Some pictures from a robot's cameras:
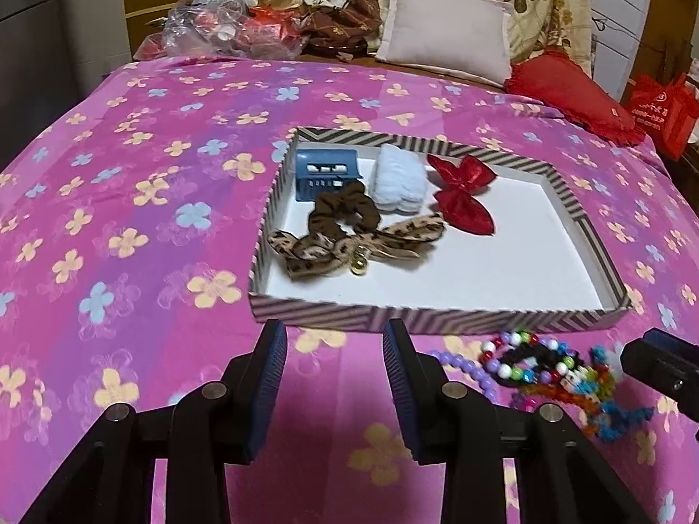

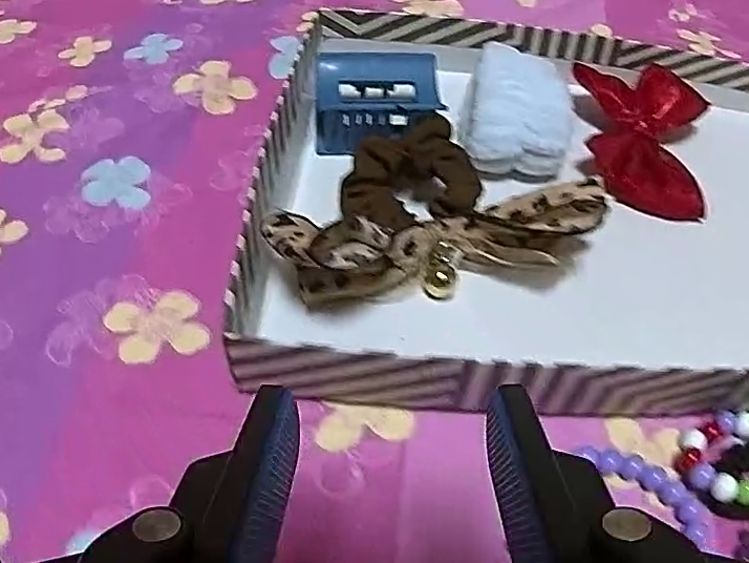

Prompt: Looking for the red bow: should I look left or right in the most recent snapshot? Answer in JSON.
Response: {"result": "right"}

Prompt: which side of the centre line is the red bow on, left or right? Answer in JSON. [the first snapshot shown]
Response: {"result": "right"}

